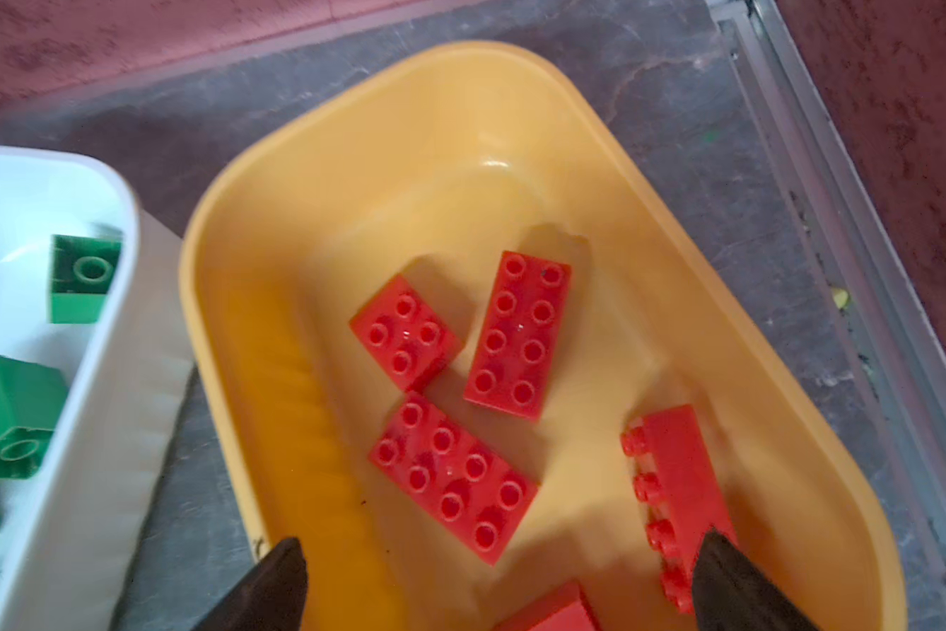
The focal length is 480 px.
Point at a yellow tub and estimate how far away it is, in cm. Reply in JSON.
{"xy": [461, 158], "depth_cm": 23.9}
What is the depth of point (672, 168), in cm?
23.9
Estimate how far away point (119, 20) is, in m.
0.30
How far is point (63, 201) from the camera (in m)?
0.23
